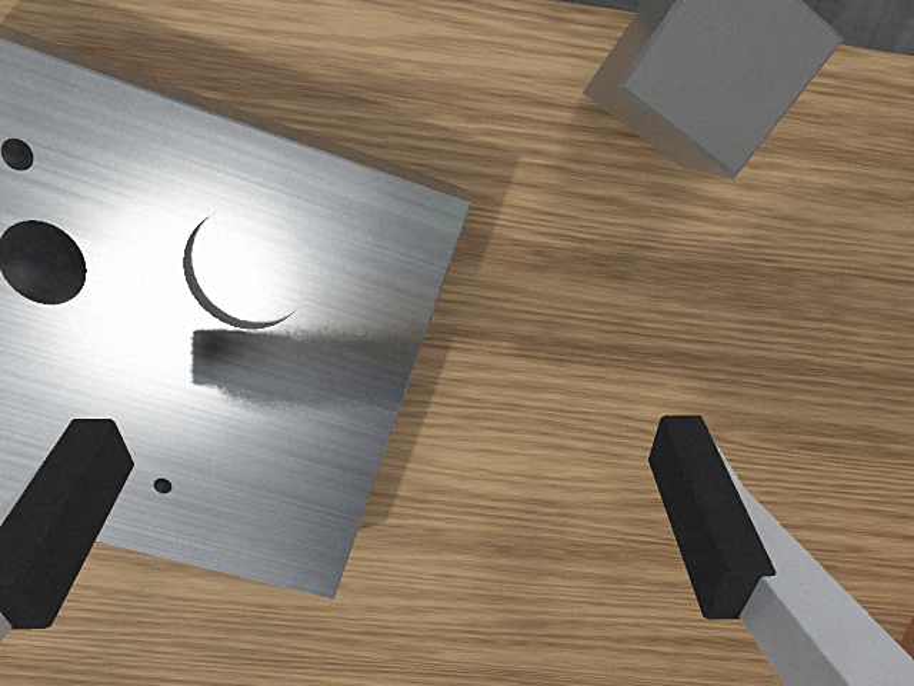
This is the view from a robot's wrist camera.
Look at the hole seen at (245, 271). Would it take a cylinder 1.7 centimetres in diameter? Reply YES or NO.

YES

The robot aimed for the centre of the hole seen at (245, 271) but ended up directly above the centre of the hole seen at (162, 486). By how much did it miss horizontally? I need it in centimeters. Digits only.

6.1

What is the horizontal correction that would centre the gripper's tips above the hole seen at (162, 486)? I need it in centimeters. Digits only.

6.6

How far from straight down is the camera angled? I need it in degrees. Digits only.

20

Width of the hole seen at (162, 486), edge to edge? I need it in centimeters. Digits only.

0.5

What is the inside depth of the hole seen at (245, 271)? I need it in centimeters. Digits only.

0.3

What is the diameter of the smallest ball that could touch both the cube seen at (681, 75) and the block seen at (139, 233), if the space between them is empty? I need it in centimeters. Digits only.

3.6

